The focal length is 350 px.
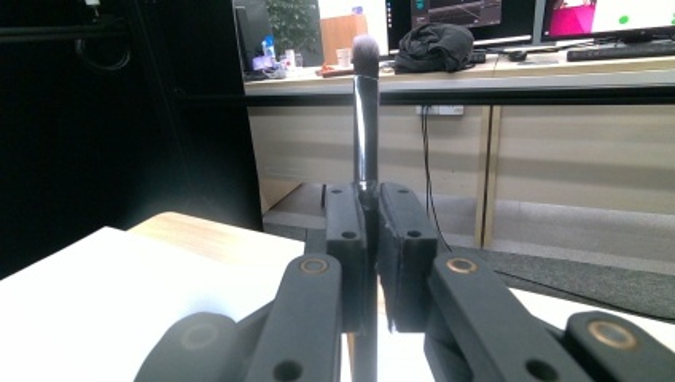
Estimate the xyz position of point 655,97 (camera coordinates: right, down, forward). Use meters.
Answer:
(0.667, -0.193, 0.721)

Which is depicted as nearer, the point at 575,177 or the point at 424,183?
the point at 575,177

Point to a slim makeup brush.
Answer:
(365,120)

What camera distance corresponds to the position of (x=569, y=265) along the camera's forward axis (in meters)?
1.356

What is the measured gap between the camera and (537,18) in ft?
4.342

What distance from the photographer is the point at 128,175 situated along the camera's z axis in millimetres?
1408

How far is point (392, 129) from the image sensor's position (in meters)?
1.419

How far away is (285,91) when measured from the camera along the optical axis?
4.135 feet

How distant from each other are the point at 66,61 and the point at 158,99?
306mm

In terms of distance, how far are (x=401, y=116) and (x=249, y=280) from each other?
3.660 ft

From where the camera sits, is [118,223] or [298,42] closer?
[118,223]

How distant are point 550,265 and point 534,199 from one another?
28.8 cm

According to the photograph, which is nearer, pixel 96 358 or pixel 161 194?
pixel 96 358

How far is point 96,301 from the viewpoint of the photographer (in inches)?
15.27

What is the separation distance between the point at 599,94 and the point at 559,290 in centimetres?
79.1

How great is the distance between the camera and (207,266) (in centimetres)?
42.5

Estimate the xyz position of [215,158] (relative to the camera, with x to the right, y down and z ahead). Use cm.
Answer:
(-50.8, -13.3, 144.8)

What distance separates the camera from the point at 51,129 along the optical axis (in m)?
1.152
